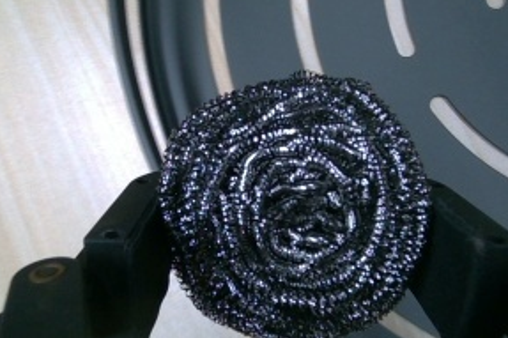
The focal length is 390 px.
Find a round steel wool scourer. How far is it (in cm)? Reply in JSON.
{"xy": [296, 202], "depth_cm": 6.4}
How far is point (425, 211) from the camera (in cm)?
6.6
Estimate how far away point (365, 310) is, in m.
0.07
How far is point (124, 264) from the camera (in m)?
0.07
